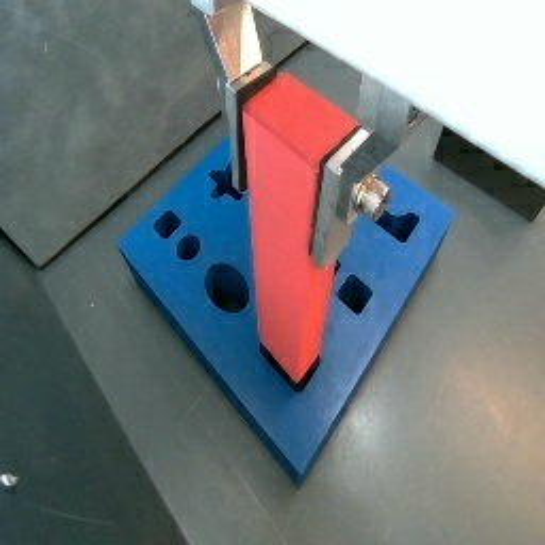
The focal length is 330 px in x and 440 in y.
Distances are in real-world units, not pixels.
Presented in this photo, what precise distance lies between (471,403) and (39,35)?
0.507 meters

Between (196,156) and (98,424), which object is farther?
(196,156)

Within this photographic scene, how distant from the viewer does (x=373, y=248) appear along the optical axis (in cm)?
29.7

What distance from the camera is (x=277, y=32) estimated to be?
497mm

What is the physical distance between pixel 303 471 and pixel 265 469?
5.6cm

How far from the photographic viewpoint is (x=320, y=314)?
0.639ft

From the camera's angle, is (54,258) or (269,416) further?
(54,258)

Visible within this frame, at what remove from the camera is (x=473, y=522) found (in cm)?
24.6

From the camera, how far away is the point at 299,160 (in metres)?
0.120

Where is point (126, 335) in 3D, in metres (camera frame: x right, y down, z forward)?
(-0.138, 0.045, 0.330)

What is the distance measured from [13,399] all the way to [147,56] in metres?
0.331

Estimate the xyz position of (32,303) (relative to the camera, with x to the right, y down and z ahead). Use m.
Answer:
(-0.225, 0.021, 0.319)

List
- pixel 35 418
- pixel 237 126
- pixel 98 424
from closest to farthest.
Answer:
1. pixel 237 126
2. pixel 35 418
3. pixel 98 424

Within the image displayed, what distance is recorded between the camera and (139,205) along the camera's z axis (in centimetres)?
40.4

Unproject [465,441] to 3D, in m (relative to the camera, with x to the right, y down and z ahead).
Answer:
(0.163, 0.102, 0.270)

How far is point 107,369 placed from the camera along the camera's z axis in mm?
315

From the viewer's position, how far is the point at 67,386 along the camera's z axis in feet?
0.887

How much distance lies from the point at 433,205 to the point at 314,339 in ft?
0.596

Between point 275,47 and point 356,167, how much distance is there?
45.3cm

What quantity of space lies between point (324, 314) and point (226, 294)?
0.151m

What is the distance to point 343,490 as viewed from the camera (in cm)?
26.0

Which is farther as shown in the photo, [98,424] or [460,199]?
[460,199]

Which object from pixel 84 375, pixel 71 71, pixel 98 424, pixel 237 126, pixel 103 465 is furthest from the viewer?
pixel 71 71
